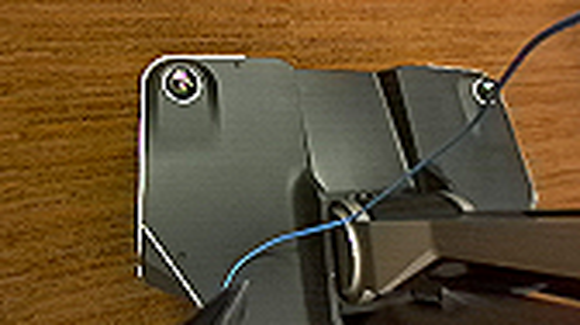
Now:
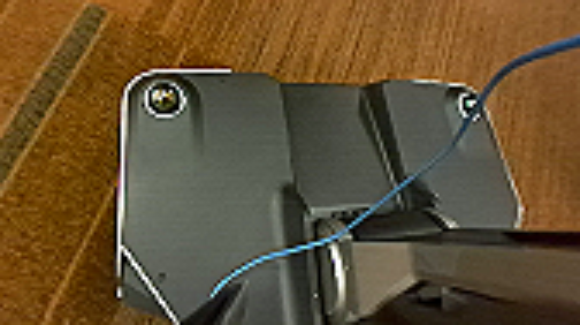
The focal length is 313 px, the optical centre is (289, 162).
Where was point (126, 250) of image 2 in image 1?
[146, 229]
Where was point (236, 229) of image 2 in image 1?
[253, 212]
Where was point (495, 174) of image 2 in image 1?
[509, 158]
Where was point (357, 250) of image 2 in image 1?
[375, 229]
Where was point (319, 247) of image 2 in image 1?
[337, 226]
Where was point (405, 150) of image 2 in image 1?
[419, 136]
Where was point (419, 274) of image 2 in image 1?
[440, 250]
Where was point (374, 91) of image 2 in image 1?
[388, 77]
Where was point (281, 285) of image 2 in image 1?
[297, 265]
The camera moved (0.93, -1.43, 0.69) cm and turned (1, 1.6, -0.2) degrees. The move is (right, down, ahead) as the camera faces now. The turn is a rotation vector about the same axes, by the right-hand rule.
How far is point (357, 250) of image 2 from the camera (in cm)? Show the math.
In image 1: (375, 229)
Lens distortion: small
Without the rotation = (375, 229) rotated by (-1, -1.6, 0.2) degrees = (366, 235)
Shift in y = 235 − 250 = -15 px
Pixels from centre = 235 − 162 = 73 px
Depth = (focal length × move down − pixels from centre × move ahead) / shift = (313 × (-1.43) − 73 × 0.69) / (-15) = (-447.59 − 50.37) / (-15) = -497.96 / (-15) = 33.2 cm
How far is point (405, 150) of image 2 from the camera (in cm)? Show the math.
In image 1: (419, 136)
Lens distortion: small
Without the rotation = (419, 136) rotated by (-1, -1.6, 0.2) degrees = (409, 142)
Shift in y = 142 − 150 = -8 px, too small to triangulate
Estimated depth ≈ 52.7 cm
